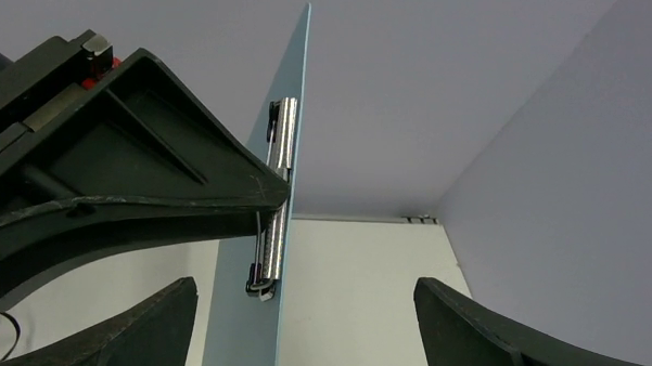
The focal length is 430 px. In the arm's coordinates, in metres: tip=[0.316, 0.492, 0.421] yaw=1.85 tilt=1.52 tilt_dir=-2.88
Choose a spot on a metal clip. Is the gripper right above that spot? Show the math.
Metal clip: pixel (267, 268)
Going straight down, the gripper lands at: (285, 317)
Offset right in the picture: about -0.010 m
Offset up in the picture: about 0.017 m
Picture right, in the arm's axes = (cos(yaw), sin(yaw)) = (cos(1.85), sin(1.85)) = (-0.276, 0.961)
Picture up, in the arm's axes = (-sin(yaw), cos(yaw)) = (-0.961, -0.276)
Move = offset right * picture right + offset up * picture up = -0.010 * (-0.276, 0.961) + 0.017 * (-0.961, -0.276) = (-0.014, -0.014) m
Target = tip + move = (0.316, 0.492) + (-0.014, -0.014) = (0.302, 0.478) m
Distance to move = sqrt((-0.014)^2 + (-0.014)^2) = 0.01980 m
Lined up (within 0.02 m)? 0.01980 < 0.02, so yes
